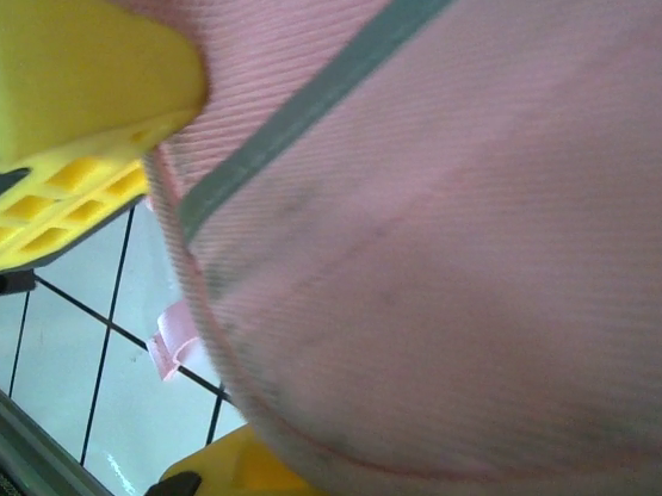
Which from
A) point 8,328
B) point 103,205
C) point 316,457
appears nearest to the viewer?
point 316,457

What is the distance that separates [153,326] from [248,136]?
0.702ft

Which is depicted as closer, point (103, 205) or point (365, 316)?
point (365, 316)

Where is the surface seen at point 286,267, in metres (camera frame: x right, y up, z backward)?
(-0.007, -0.003, -0.079)

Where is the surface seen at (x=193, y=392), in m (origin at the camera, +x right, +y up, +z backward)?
(-0.074, -0.078, -0.253)

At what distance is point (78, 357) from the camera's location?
1.018 feet

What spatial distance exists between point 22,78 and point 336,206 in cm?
5.2

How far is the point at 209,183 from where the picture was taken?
90 mm

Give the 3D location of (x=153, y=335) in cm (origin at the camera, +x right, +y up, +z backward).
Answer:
(-10.2, -5.0, -27.1)

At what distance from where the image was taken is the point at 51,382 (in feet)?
1.07

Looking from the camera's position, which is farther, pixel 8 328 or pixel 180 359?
pixel 8 328

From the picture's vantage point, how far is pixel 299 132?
82 mm

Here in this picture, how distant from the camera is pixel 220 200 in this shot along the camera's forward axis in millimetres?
87

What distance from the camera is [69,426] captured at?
12.38 inches

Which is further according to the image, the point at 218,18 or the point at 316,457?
the point at 218,18

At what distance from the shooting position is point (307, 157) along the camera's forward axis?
81 mm

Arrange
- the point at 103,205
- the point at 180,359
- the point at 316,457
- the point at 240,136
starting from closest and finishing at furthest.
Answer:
1. the point at 316,457
2. the point at 240,136
3. the point at 103,205
4. the point at 180,359

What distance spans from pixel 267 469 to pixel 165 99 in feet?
0.22

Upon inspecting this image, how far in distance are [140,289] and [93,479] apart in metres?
0.13

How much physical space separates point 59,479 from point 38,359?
0.08 metres

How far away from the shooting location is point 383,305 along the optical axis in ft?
0.24

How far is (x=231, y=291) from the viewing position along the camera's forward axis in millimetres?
83

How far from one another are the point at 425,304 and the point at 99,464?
1.003 feet
